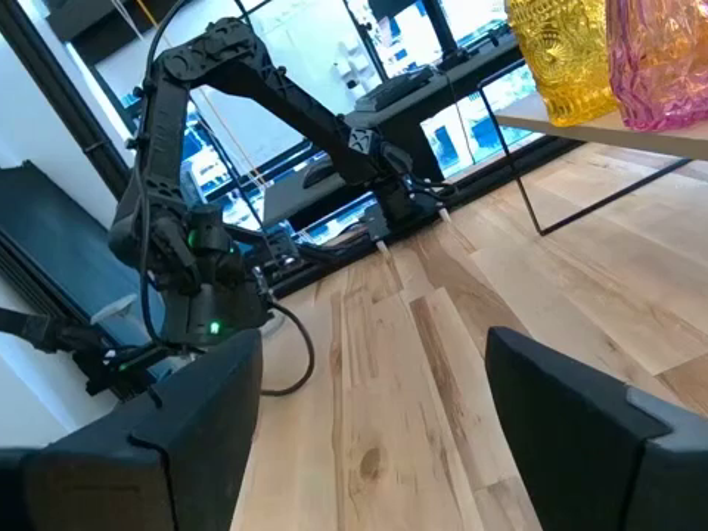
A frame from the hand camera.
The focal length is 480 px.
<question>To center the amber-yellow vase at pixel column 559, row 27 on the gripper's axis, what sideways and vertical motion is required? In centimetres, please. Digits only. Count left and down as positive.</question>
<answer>(-13.8, -9.3)</answer>
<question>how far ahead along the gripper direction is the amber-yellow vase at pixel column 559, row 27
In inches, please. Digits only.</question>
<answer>9.9</answer>
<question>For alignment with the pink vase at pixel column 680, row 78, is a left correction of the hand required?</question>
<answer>nope</answer>
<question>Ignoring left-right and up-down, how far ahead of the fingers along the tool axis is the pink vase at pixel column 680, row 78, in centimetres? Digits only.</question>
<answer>14.9</answer>
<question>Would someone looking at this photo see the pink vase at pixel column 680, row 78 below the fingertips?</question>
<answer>nope</answer>
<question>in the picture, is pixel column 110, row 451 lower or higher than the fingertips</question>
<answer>lower</answer>
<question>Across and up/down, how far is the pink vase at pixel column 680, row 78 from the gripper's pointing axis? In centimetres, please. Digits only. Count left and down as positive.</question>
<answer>(-15.6, -6.0)</answer>
